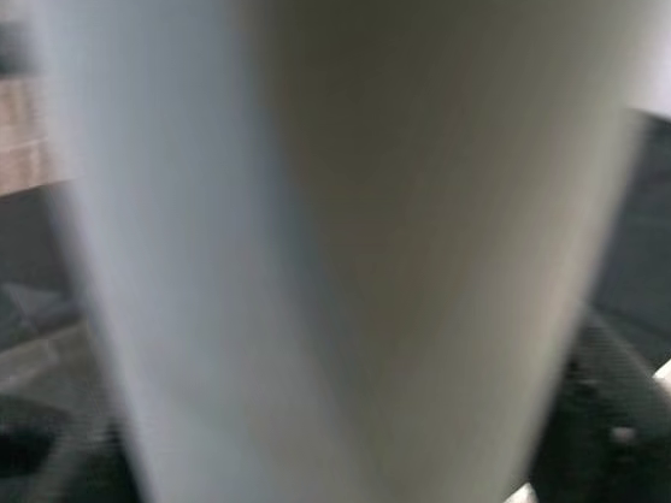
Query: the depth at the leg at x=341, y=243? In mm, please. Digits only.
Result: 49
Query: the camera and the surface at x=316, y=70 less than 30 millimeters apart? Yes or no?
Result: no
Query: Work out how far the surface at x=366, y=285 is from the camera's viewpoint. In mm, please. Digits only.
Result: 51
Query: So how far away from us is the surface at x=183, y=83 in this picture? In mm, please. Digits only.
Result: 42
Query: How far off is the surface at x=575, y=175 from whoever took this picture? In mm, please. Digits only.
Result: 55
